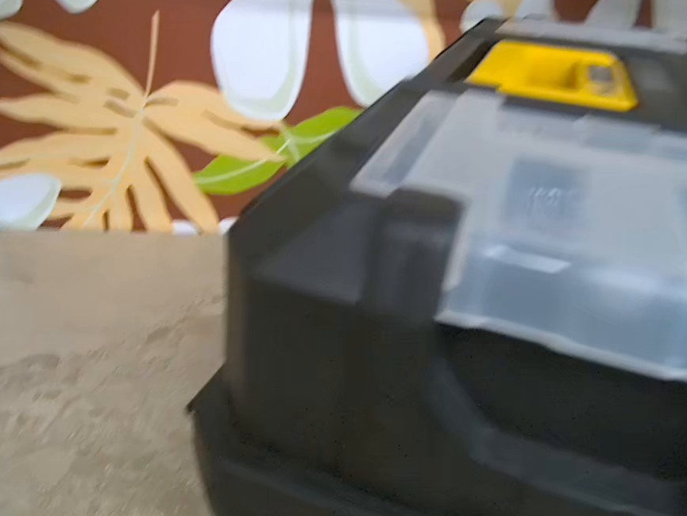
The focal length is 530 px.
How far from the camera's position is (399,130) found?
0.513 feet

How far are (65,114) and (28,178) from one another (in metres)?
0.071

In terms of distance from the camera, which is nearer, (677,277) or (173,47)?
(677,277)

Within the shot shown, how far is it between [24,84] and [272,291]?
452 mm

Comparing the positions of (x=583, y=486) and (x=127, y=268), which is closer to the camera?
(x=583, y=486)

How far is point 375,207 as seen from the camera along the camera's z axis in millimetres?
120

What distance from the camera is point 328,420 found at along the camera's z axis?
132mm

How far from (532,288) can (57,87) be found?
18.97 inches

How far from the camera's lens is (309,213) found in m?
0.127

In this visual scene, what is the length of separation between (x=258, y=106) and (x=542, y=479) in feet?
1.393

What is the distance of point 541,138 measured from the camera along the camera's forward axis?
15.0 centimetres

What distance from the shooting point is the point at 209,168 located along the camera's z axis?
0.508 meters

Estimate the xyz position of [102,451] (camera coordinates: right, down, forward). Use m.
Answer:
(-0.129, 0.097, 0.286)

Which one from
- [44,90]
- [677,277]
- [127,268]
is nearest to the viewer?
[677,277]

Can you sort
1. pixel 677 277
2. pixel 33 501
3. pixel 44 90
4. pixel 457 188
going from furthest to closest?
pixel 44 90, pixel 33 501, pixel 457 188, pixel 677 277

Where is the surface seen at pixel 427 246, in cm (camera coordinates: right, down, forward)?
(1.8, -0.2, 11.0)

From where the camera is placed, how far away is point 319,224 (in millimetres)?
123

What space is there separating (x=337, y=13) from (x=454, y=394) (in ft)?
1.310

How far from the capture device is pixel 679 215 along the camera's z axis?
0.114 m

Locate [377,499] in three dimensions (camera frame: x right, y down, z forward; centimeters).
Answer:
(0.9, 5.9, 13.6)

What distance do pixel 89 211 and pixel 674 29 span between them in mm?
555

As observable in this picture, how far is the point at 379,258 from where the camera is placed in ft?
0.373

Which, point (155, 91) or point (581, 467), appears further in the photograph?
point (155, 91)
